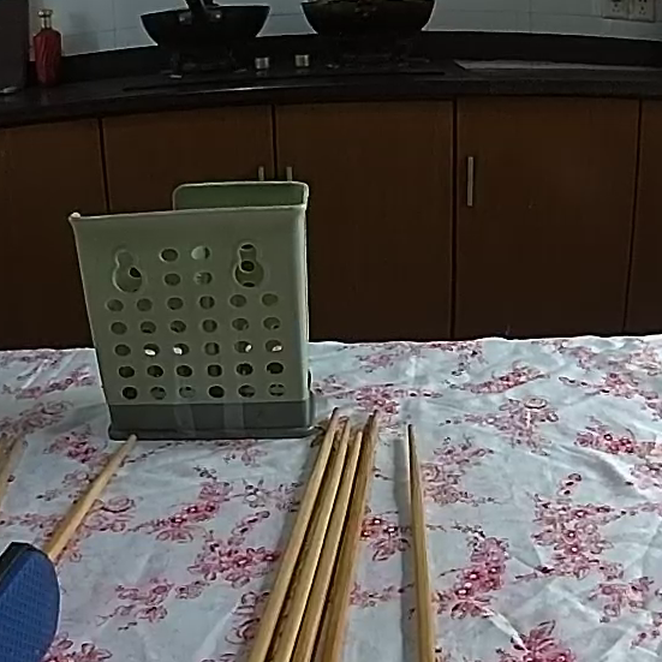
- In image coordinates, must the chopstick at (x=418, y=519) move up or down to reach the pale green perforated utensil holder at (x=198, y=292)?
- up
- Direction check: does moving the chopstick at (x=418, y=519) to the pale green perforated utensil holder at (x=198, y=292) mean going left or right in the image?
- left
- Quick one: the pale green perforated utensil holder at (x=198, y=292) wider than 0.2 metres? Write 1 for yes and 0 for no.
- 0
